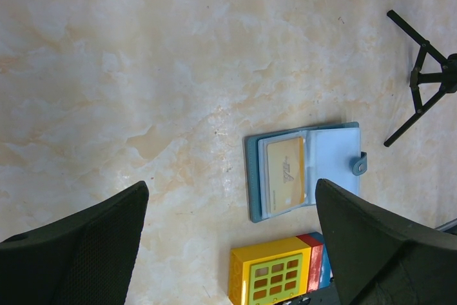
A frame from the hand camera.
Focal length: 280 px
The gap between the jaw tips and the thin black stand at (x=455, y=75) is about 0.375 metres.
Along the tool axis, the tan-yellow card at (x=284, y=151) sits beyond the tool tip by 0.127 metres.
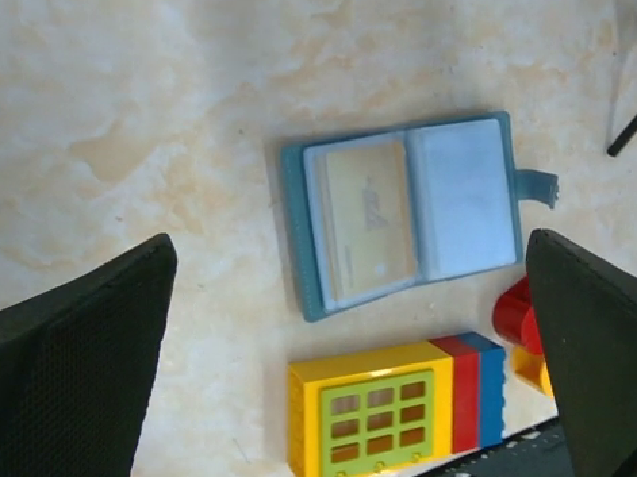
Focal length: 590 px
The gap between the jaw tips and the card holder at (x=402, y=195) is about 0.213 metres.
